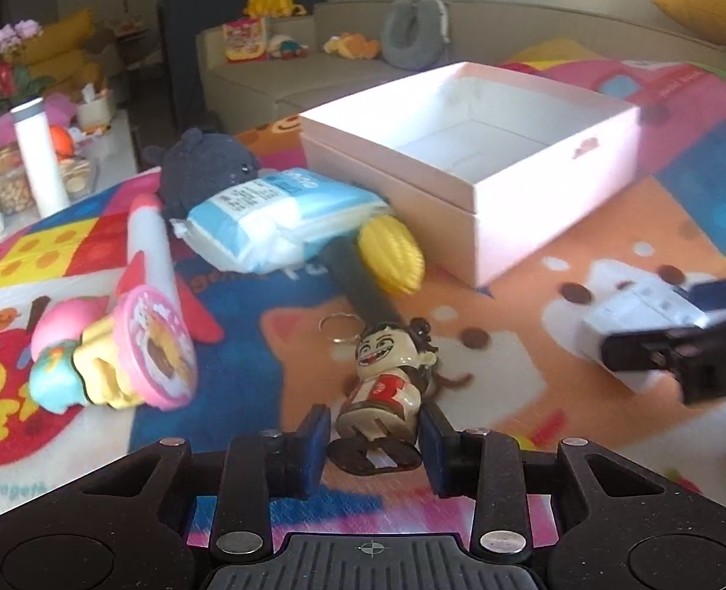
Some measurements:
Q: Could you estimate how far the round pink toy tin at [157, 349] is from the camera? Roughly is fine. Tell me briefly.
A: Roughly 175 mm.
Q: Camera-to-pixel [283, 371] range? Roughly is fine. Tell me briefly.
A: Somewhere near 207 mm.
Q: which one closer to camera, the yellow toy corn at [392, 253] or the red shirt at [388, 389]? Tell me briefly.
A: It looks like the red shirt is nearer.
Q: If I'm looking through this camera, how far away is the bright play mat at [596, 246]? Roughly is fine. Tell me briefly.
A: It's 289 mm away.
Q: Quick check: how far is the round pink toy tin at [157, 349] from the yellow toy corn at [392, 253]? Roughly is fine. Tell me briefly.
A: It's about 131 mm.
Q: Measured from the camera, is pixel [105, 475] farther than pixel [396, 130]?
A: no
